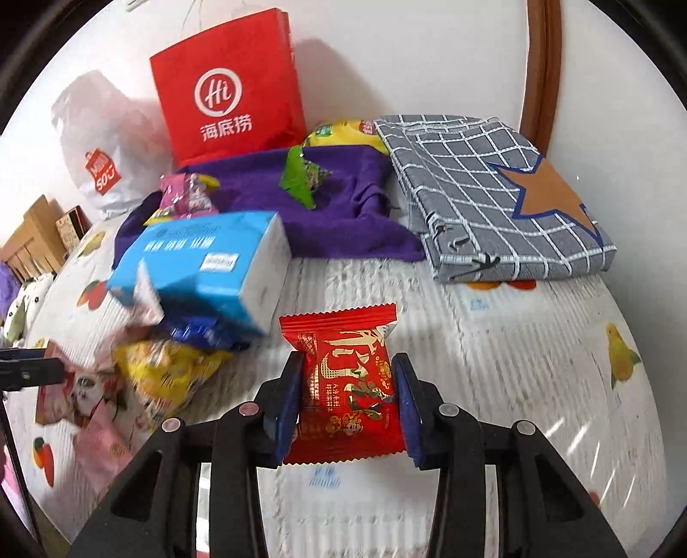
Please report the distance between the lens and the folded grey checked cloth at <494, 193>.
About 27.2 cm

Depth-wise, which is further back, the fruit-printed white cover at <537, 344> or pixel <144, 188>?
Pixel <144, 188>

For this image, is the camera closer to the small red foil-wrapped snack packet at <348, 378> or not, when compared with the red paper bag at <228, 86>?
Yes

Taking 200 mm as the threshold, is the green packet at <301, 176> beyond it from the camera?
Yes

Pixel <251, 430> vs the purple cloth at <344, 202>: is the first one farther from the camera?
No

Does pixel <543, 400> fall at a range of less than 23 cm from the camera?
Yes

